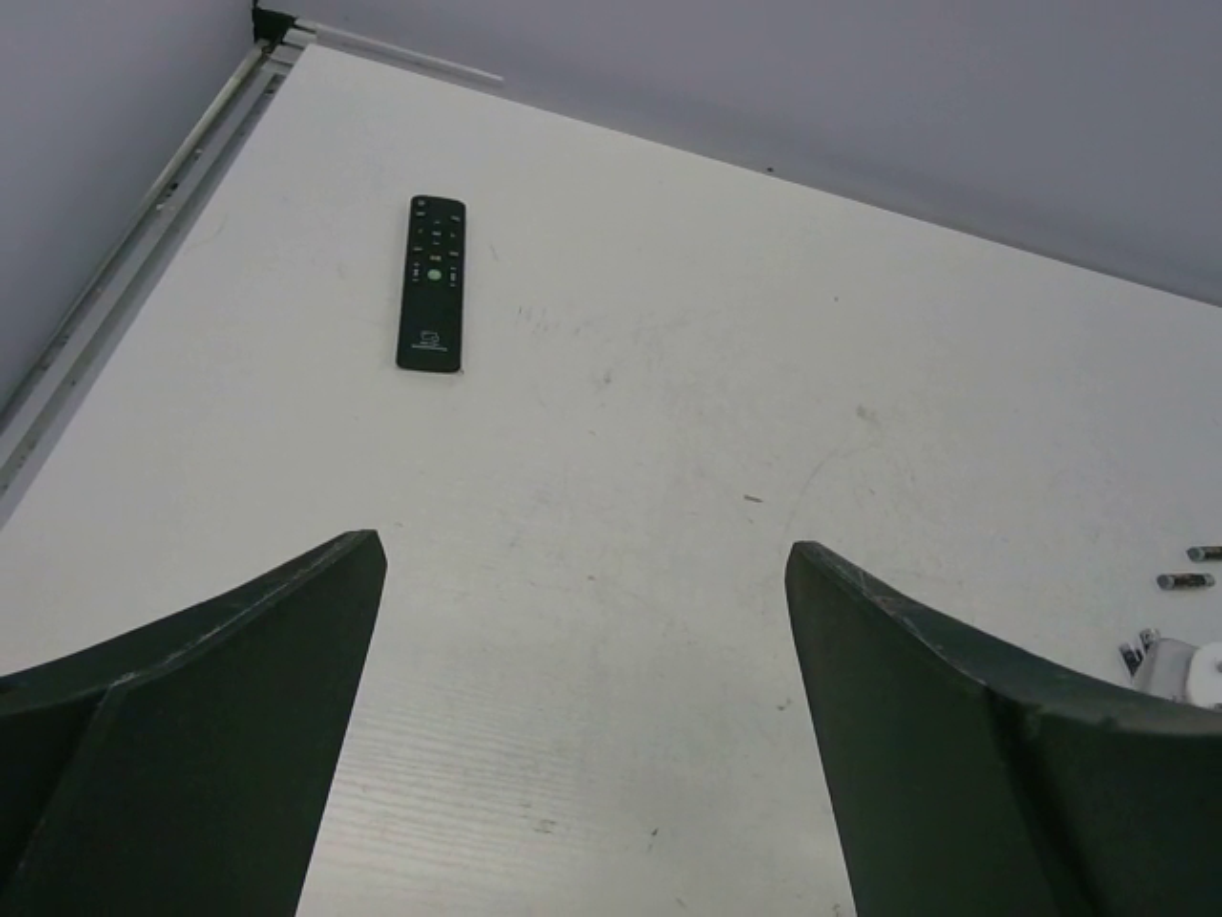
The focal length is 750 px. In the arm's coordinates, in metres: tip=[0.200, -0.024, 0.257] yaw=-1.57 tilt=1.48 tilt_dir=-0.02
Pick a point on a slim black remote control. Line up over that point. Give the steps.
Slim black remote control: pixel (430, 319)
Going straight down, the gripper lands at: (469, 792)
Gap right in the picture ~ -0.060 m
Gap up in the picture ~ 0.275 m
Picture right, in the arm's axes = (cos(yaw), sin(yaw)) = (cos(-1.57), sin(-1.57)) = (0.001, -1.000)
Picture up, in the arm's axes = (-sin(yaw), cos(yaw)) = (1.000, 0.001)
Move = gap right * picture right + gap up * picture up = -0.060 * (0.001, -1.000) + 0.275 * (1.000, 0.001) = (0.275, 0.060) m
New position = tip + move = (0.200, -0.024) + (0.275, 0.060) = (0.475, 0.036) m
Distance to move = sqrt(0.275**2 + 0.060**2) = 0.281 m
Already lined up (within 0.02 m)? 0.281 >= 0.02, so no
